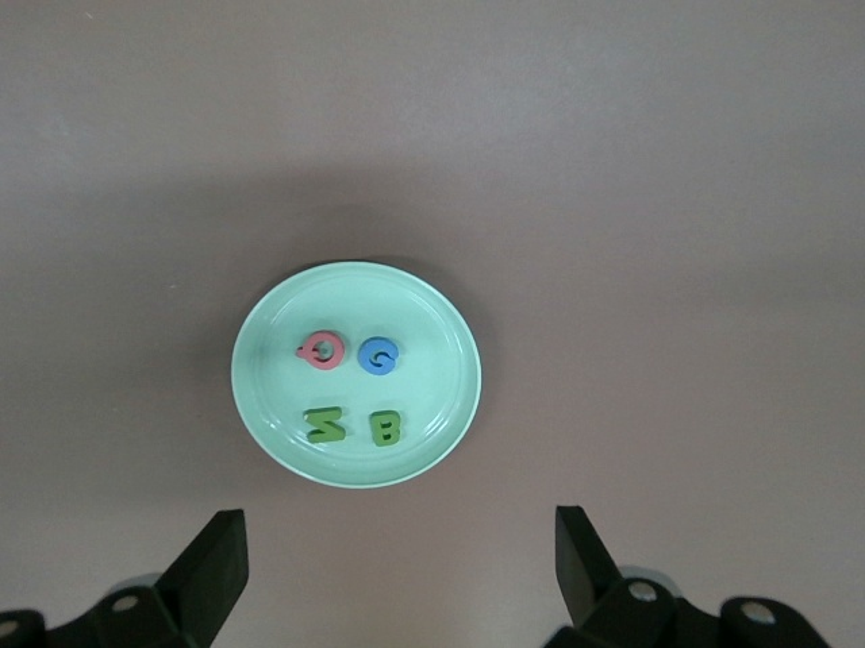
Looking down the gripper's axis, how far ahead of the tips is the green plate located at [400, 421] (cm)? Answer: about 28.4 centimetres
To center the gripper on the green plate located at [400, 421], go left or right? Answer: left
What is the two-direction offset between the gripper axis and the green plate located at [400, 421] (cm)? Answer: left: 1.7 centimetres, down: 5.6 centimetres
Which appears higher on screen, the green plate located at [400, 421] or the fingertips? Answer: the green plate located at [400, 421]
